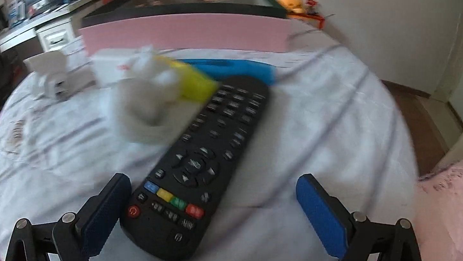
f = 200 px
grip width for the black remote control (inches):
1.4
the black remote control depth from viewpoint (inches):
3.2
